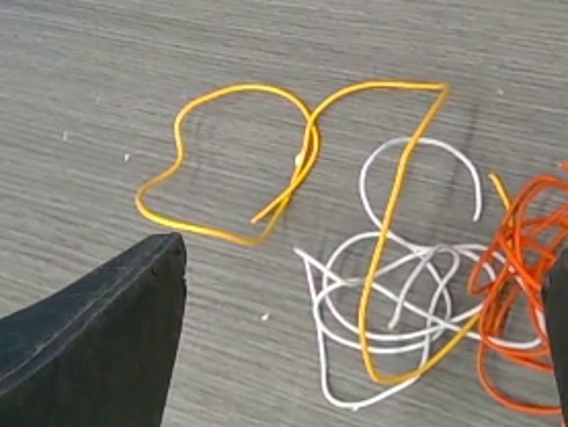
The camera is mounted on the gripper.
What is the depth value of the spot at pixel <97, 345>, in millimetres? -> About 110 mm.
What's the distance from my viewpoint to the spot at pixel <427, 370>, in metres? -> Close to 0.283 m.
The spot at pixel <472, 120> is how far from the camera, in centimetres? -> Depth: 28.9 cm.
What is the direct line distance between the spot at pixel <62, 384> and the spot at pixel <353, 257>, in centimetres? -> They're about 20.8 cm apart.
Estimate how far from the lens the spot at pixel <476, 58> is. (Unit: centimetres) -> Looks like 29.1 cm.
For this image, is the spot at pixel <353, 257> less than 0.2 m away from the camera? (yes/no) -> no
